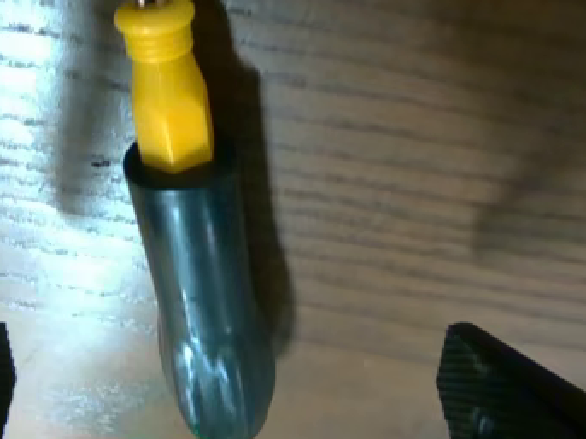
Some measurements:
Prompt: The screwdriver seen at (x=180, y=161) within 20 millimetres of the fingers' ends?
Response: No

